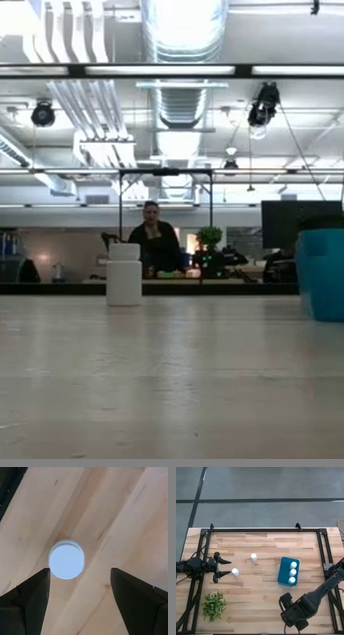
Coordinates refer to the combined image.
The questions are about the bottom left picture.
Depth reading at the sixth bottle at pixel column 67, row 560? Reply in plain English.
Estimated at 14.7 centimeters.
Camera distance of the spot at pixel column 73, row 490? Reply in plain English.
Somewhere near 20.7 centimeters.
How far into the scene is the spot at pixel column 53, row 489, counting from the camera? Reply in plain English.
Somewhere near 20.4 centimeters.
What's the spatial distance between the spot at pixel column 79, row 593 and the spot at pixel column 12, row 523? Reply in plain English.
Roughly 14.1 centimeters in a straight line.
